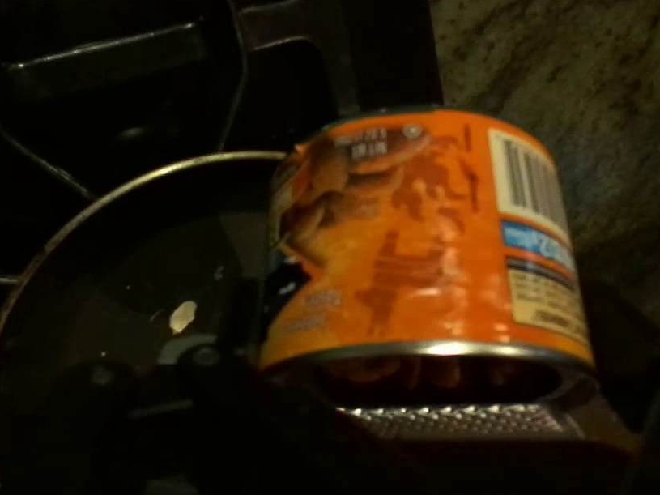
The camera sees the pan at pixel (101, 274) at a depth of 24.4 cm.
Between the can at pixel (425, 248) and the spot at (559, 56), the greater distance from the camera belongs to the spot at (559, 56).
Relative to the camera, the spot at (64, 278) sits at a depth of 22.4 cm.
The z-distance from the camera to the spot at (418, 138) is 13.8 cm.
The picture puts the spot at (653, 245) at a depth of 46.5 cm.
Comparing the spot at (570, 62) with the spot at (291, 298), the object at greater depth is the spot at (570, 62).
The distance between the camera and the spot at (487, 207) comes out to 13.4 cm.
Straight-line distance, the can at pixel (425, 248) to the pan at pixel (101, 274): 16.4 cm.
